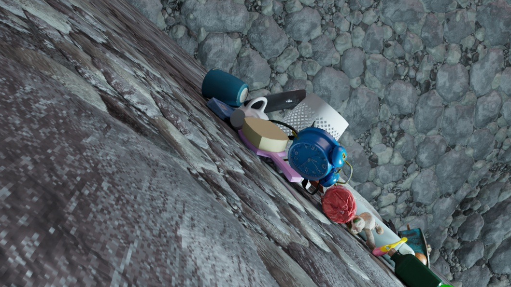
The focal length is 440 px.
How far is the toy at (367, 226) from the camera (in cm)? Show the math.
Opposite edges: (347, 223), (375, 247)
Real span across the line of sight: about 8.7 cm
Span in the image = sqrt((375 - 347)^2 + (247 - 223)^2) = 37 px
Distance = focal length * real span / span in the image = 440 * 8.7 / 37 = 103.5 cm
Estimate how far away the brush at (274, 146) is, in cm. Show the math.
Opposite edges: (242, 128), (303, 179)
Real span across the line of sight: about 17.2 cm
Span in the image = sqrt((303 - 242)^2 + (179 - 128)^2) = 80 px
Distance = focal length * real span / span in the image = 440 * 17.2 / 80 = 94.6 cm
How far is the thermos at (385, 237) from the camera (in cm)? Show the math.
Opposite edges: (356, 199), (409, 253)
Real span across the line of sight: about 19.7 cm
Span in the image = sqrt((409 - 356)^2 + (253 - 199)^2) = 76 px
Distance = focal length * real span / span in the image = 440 * 19.7 / 76 = 114.1 cm
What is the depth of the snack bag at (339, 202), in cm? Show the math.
Opposite edges: (339, 185), (339, 223)
Real span across the line of sight: about 8.9 cm
Span in the image = 223 - 185 = 38 px
Distance = focal length * real span / span in the image = 440 * 8.9 / 38 = 103.1 cm
